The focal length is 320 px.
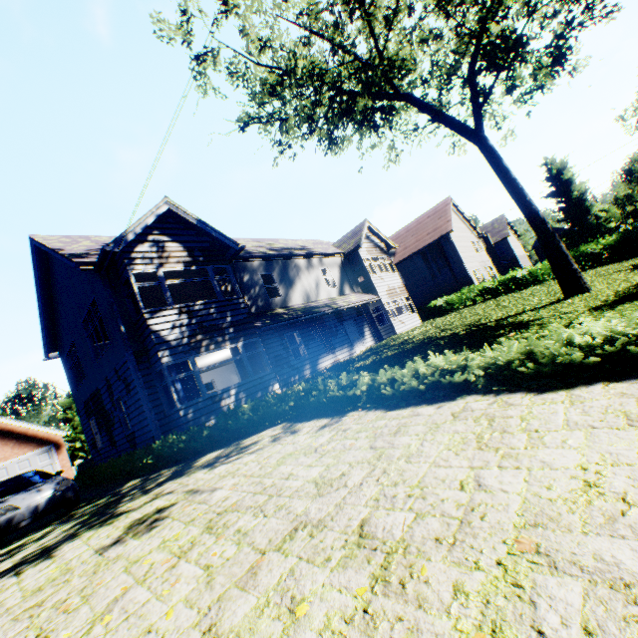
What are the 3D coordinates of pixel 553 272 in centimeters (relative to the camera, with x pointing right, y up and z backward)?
(908, 179, -1234)

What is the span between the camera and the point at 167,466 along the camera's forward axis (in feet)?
32.0

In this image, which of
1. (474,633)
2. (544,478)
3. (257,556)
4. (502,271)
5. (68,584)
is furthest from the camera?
(502,271)

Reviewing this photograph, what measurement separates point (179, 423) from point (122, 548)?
6.78m

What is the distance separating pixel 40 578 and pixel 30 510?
19.3 feet

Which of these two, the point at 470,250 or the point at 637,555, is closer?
the point at 637,555

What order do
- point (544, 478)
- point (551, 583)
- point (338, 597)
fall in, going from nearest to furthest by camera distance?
1. point (551, 583)
2. point (338, 597)
3. point (544, 478)

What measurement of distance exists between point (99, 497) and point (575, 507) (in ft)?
38.0

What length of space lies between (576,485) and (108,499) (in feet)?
32.2

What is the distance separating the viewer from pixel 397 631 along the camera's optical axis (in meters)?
1.82

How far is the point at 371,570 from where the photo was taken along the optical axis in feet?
7.64

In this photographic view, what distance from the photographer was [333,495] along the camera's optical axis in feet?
11.8

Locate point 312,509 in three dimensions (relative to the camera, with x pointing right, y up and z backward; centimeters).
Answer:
(-7, -207, -346)

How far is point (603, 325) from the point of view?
4.56 meters

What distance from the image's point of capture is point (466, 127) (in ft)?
43.9

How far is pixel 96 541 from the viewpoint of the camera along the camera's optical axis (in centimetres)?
470

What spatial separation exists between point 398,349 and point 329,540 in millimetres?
10652

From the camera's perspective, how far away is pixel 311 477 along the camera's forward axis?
4312 millimetres

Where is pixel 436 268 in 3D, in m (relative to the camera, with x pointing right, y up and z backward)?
(11.74, 5.05, -31.98)

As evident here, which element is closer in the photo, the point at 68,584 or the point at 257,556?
the point at 257,556

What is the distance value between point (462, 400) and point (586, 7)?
1532 centimetres

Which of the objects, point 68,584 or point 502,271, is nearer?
point 68,584

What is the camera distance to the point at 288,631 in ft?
6.79
